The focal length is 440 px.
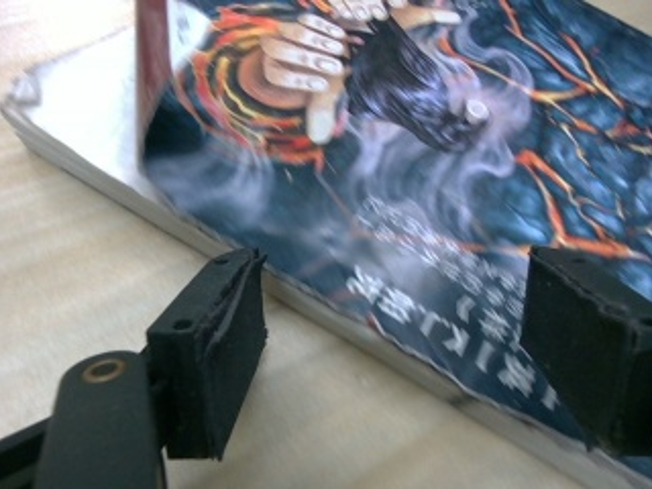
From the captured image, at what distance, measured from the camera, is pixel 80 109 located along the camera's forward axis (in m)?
0.122

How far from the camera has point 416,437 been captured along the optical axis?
0.104 meters

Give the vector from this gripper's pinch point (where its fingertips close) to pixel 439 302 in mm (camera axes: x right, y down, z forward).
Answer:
(10, 7, -2)

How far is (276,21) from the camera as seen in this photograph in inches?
5.74

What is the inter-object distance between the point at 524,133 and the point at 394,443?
0.105 meters

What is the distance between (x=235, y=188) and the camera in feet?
0.380

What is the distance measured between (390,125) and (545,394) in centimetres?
8.6

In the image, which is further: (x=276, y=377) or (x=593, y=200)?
(x=593, y=200)

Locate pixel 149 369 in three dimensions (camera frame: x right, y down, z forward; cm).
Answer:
(-2.5, 1.8, 6.5)

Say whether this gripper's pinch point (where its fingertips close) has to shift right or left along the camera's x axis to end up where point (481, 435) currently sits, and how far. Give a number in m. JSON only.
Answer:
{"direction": "right", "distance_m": 0.020}

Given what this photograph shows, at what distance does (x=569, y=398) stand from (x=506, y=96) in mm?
110

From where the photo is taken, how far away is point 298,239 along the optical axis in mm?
111

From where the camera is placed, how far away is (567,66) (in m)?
0.161

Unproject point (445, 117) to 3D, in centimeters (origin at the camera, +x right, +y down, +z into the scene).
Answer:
(3.8, -4.1, 13.9)

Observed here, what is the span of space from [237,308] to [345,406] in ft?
0.146

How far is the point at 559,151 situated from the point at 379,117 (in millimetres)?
61

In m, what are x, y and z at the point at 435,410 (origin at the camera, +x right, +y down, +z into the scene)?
(0.027, 0.041, 0.107)

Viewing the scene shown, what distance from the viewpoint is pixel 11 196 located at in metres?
0.117

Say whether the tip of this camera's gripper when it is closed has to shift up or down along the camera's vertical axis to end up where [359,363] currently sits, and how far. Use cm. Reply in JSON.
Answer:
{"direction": "down", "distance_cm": 2.2}

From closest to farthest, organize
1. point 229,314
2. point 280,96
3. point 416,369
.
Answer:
point 229,314 → point 416,369 → point 280,96

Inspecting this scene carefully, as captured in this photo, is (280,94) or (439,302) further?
(280,94)

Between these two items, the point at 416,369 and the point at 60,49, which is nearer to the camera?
the point at 416,369

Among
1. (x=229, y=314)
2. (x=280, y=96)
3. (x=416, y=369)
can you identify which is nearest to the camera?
(x=229, y=314)

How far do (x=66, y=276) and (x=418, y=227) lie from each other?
89 mm

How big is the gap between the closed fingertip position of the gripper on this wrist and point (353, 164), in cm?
3.5

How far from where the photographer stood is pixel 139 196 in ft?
0.374

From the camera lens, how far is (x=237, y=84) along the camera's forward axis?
13.1 centimetres
